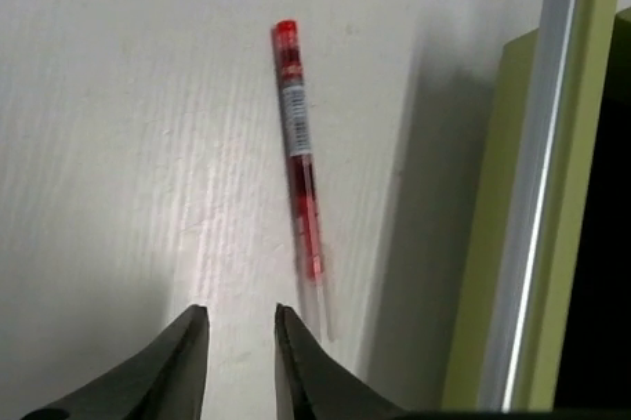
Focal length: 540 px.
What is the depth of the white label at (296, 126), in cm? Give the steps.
Real size ≈ 3.0 cm
Edge pixels: (292, 86), (299, 155)
Apparent size = √((299 − 292)² + (155 − 86)²) = 69 px
Distance = focal length × real size / apparent size = 540 × 3.0 / 69 = 23.5 cm
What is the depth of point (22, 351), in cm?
20.7
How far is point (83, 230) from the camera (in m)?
0.21
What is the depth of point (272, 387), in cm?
24.0
